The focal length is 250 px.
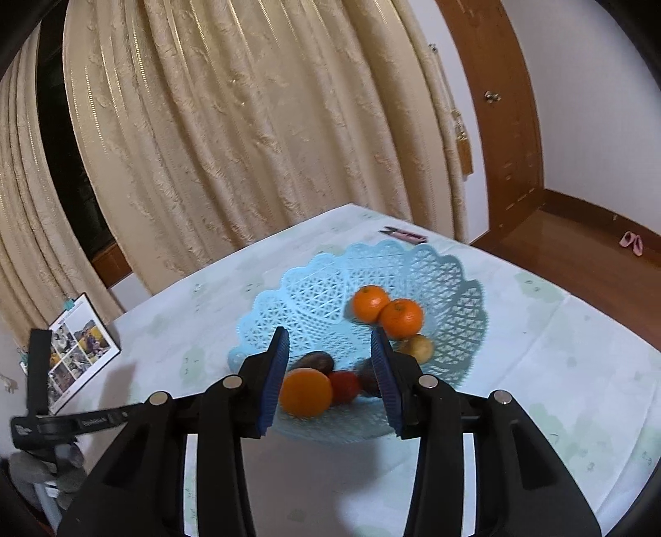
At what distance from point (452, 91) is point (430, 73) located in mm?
375

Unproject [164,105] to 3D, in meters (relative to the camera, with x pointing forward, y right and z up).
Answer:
(0.504, -0.475, 0.481)

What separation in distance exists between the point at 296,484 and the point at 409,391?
0.465ft

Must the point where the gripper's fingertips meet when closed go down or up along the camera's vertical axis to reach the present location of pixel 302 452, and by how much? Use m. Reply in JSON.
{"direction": "down", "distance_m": 0.104}

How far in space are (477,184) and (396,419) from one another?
1431 mm

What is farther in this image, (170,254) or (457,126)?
(457,126)

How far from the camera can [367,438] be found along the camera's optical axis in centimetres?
11.0

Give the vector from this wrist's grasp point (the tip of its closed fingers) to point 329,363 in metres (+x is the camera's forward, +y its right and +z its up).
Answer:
(0.070, 0.001, -0.039)

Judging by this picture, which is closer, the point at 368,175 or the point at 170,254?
the point at 170,254

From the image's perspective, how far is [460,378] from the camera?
0.123 m

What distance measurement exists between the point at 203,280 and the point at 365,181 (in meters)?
0.581

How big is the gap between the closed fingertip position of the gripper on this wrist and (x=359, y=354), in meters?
0.107

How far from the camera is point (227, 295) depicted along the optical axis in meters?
0.409

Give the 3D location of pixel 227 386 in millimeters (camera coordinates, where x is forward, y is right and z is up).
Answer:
(73, -33, -38)

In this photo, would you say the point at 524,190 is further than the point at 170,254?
Yes

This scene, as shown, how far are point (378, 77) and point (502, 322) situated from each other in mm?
857

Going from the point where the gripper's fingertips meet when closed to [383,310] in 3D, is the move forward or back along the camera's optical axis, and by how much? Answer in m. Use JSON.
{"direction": "forward", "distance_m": 0.093}

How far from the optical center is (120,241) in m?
0.520

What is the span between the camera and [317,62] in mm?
553

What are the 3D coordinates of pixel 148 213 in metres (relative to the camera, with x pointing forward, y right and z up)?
(0.590, -0.517, 0.167)

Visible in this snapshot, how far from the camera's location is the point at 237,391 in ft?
0.233

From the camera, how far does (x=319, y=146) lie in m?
0.741

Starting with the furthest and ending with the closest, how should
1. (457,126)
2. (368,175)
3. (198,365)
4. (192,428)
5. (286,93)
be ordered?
(457,126) → (368,175) → (286,93) → (198,365) → (192,428)

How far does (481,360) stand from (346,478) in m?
0.140

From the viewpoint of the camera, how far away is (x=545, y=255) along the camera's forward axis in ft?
3.834

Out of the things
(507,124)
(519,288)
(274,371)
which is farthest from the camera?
(507,124)

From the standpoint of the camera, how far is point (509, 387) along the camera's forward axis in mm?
142
